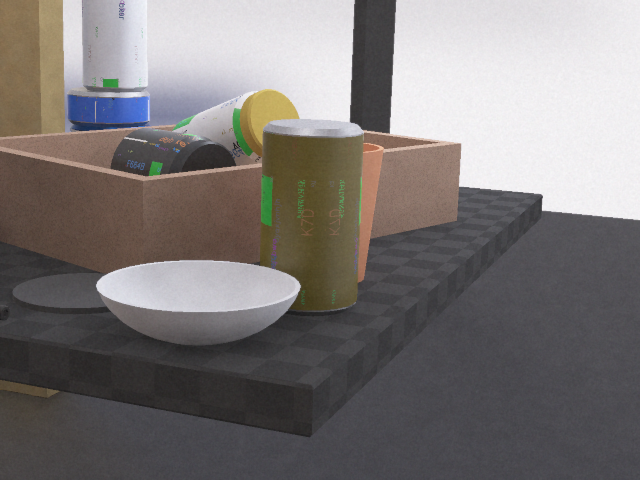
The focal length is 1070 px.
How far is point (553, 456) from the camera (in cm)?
231.6
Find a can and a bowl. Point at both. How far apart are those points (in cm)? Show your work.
Can: pixel (313, 210), depth ≈ 67.7 cm
Bowl: pixel (198, 294), depth ≈ 69.6 cm
Difference in the image plane ≈ 9.2 cm
Depth difference = 69.6 - 67.7 = 1.9 cm
Straight-line distance = sqrt(difference in the image plane^2 + depth difference^2) = sqrt(9.2^2 + 1.9^2) = 9.4 cm
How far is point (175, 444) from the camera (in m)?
2.311
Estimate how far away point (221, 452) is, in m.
2.278
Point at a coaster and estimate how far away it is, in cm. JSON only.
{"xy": [62, 294], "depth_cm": 71.2}
